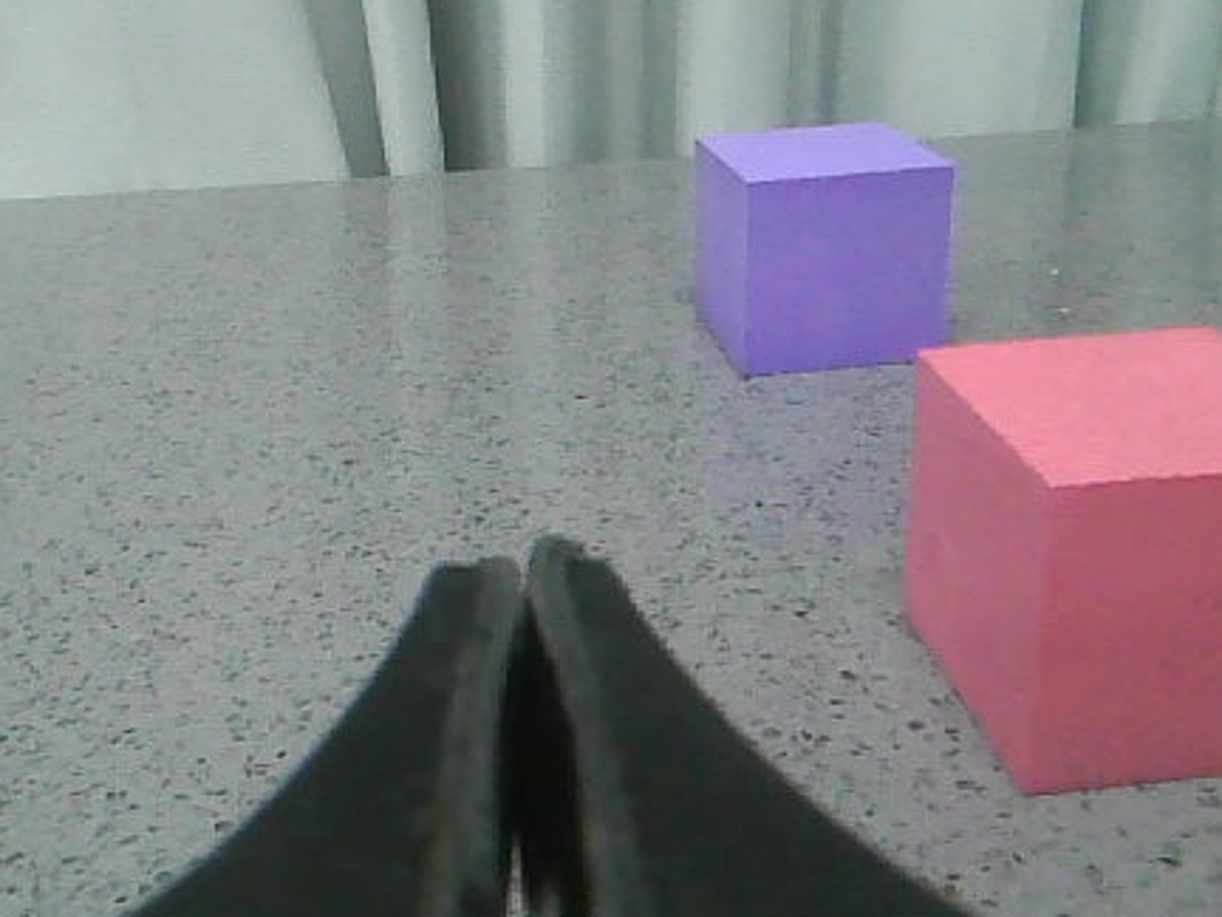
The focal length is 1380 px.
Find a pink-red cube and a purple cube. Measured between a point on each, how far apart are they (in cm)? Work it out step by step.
Pink-red cube: pixel (1152, 550), depth ≈ 22.2 cm
Purple cube: pixel (818, 222), depth ≈ 39.4 cm
Gap across the image ≈ 6.7 cm
Depth gap = 39.4 - 22.2 = 17.2 cm
Distance = √(gap across the image² + depth gap²) = √(6.7² + 17.2²) = 18.5 cm
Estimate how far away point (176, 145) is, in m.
0.644
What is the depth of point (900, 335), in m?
0.411
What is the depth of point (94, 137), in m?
0.639
